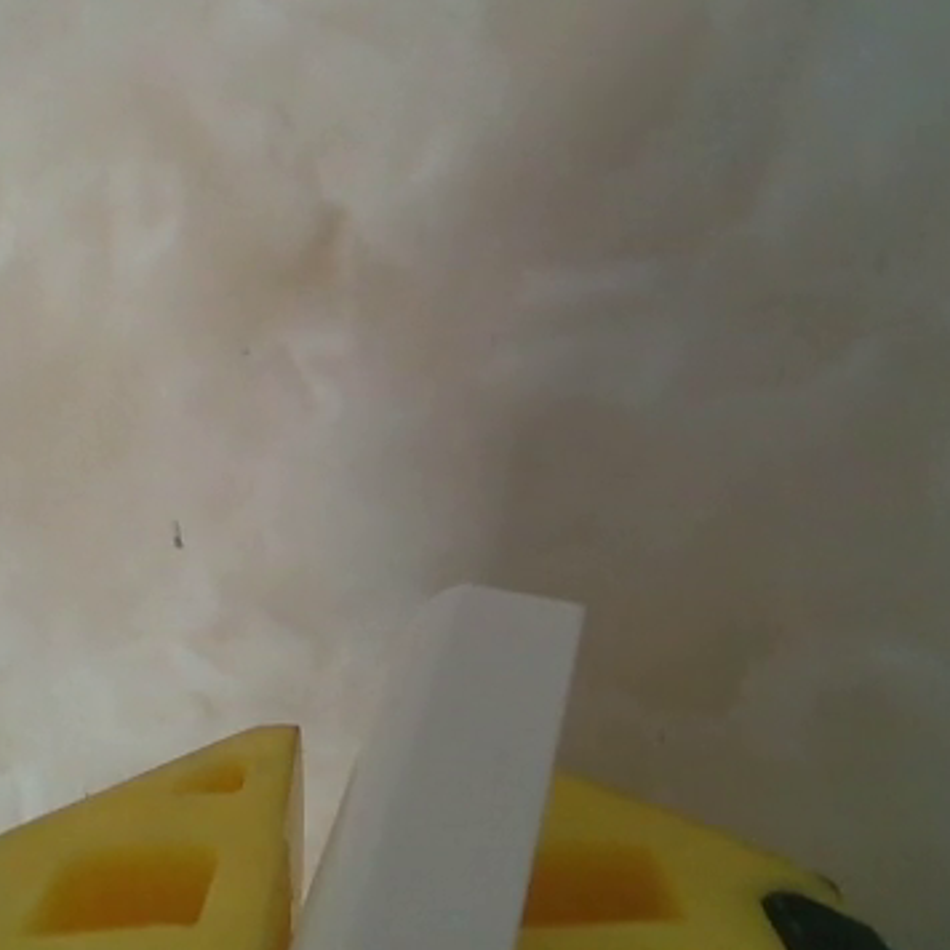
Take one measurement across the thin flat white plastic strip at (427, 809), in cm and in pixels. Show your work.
Physical span ≈ 1.1 cm
Edges: (345, 792), (538, 833)
Apparent span = √((538 - 345)² + (833 - 792)²) = 197 px
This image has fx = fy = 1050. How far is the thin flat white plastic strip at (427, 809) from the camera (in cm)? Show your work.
Distance from the camera = focal length · physical span / apparent span = 1050 · 1.1 / 197 = 5.9 cm
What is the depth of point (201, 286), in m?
0.13
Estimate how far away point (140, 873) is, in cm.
7.1
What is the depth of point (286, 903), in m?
0.07
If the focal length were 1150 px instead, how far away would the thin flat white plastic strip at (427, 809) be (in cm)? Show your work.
Distance from the camera = focal length · physical span / apparent span = 1150 · 1.1 / 197 = 6.4 cm
